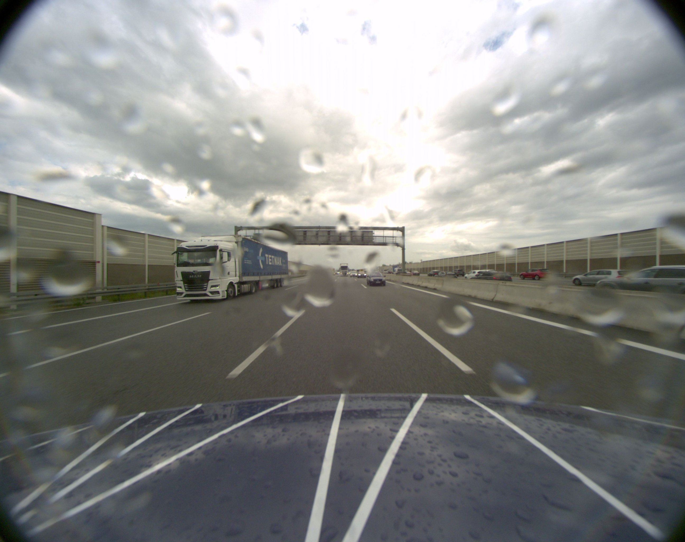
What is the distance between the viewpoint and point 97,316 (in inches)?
401

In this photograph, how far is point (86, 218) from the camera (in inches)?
581

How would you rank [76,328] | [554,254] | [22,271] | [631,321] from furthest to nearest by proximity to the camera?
[554,254], [22,271], [76,328], [631,321]

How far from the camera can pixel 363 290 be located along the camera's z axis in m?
20.1

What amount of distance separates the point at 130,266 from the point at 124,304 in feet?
33.7

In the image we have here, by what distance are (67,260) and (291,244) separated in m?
25.3

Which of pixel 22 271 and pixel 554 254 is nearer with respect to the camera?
pixel 22 271

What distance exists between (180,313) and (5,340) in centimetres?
448

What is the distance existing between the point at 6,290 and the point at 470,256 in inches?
3201

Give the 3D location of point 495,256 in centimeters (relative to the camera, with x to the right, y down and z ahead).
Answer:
(3735, -422, 5938)

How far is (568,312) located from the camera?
7418mm

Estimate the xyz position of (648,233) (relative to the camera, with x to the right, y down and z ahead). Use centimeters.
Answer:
(3475, -455, 2743)

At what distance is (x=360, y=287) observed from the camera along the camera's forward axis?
2356 cm

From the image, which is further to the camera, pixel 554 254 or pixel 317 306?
pixel 554 254

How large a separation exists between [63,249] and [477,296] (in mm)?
22864

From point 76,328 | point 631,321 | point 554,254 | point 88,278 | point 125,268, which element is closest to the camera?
point 631,321

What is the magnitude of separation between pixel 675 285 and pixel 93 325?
21937 millimetres

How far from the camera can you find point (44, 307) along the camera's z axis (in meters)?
12.6

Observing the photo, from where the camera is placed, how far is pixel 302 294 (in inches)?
678

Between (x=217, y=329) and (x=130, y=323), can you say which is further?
(x=130, y=323)

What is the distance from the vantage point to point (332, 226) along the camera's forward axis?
37.7 m

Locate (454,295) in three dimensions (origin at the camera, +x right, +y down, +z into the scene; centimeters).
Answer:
(675, 135, 1472)

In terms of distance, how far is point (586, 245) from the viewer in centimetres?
3499
